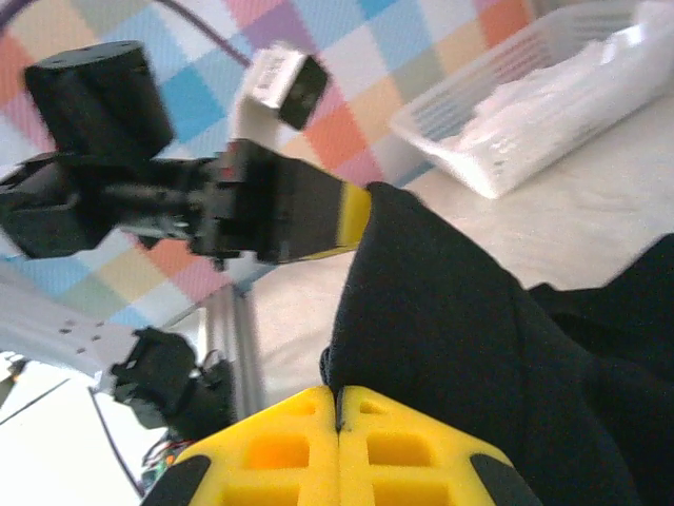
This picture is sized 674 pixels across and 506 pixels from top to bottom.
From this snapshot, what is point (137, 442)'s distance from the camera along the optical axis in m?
0.57

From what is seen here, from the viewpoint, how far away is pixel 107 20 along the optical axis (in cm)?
55.7

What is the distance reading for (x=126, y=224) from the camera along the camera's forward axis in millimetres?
282

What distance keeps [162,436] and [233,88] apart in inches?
19.94

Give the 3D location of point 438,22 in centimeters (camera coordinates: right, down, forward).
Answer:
(17.4, -37.8, 66.9)

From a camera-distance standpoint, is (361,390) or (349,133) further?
(349,133)

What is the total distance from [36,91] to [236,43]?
1.429 ft

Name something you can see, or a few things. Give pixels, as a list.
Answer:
- shirt (452, 316)

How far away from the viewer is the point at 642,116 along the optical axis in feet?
1.76

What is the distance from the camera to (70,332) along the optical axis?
1.369 ft

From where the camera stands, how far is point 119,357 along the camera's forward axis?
423 mm

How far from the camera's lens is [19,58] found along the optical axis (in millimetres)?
552

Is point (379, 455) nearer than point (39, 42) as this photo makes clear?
Yes

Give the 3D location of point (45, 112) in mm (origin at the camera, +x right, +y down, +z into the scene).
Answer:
(-168, -83, 240)

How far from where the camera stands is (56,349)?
0.40 metres

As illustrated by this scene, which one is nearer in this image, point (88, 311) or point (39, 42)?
point (39, 42)

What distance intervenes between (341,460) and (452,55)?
76.3 centimetres

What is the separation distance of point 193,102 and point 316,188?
0.49 meters
